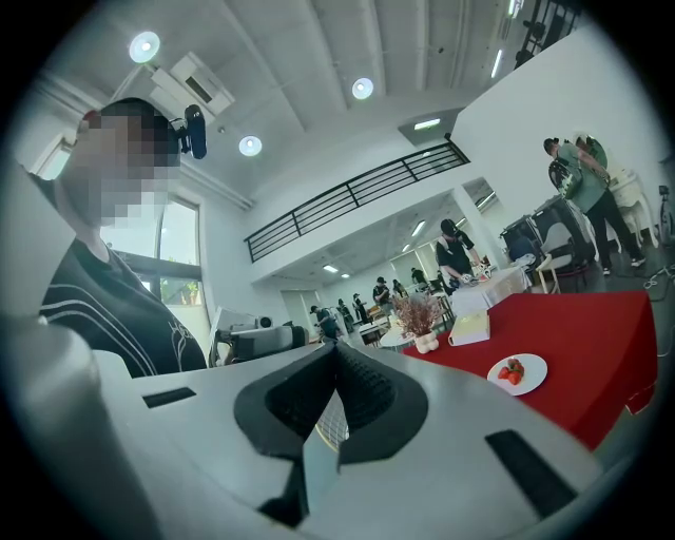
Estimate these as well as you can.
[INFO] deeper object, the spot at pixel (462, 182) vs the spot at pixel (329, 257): The spot at pixel (329, 257)
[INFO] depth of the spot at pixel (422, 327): 0.58 meters
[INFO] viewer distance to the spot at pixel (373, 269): 5.73 meters
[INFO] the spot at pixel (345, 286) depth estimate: 5.93 meters
